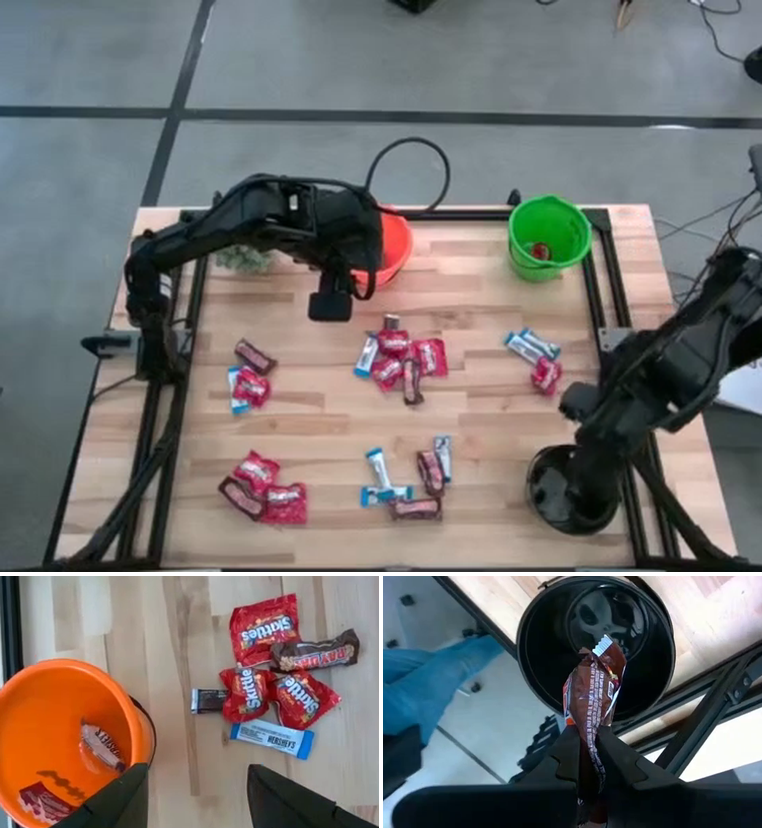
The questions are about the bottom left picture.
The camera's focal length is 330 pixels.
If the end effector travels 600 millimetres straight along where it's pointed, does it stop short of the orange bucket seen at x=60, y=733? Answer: No
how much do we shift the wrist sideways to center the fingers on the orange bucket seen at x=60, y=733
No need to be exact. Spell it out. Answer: One hundred forty-five millimetres left
